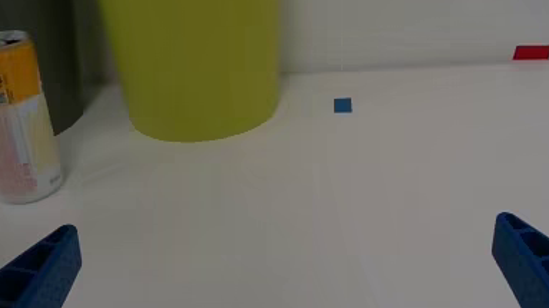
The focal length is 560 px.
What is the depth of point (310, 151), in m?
0.512
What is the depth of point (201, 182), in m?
0.472
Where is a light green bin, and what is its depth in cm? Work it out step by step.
Position in the image: (192, 12)
Opposite edges: (106, 25), (279, 10)
Apparent size = sqrt((279 - 106)^2 + (25 - 10)^2) = 174 px
Actual size ≈ 16.5 cm
Distance from the camera = focal length * actual size / apparent size = 560 * 16.5 / 174 = 53.1 cm
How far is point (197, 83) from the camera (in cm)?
52.1
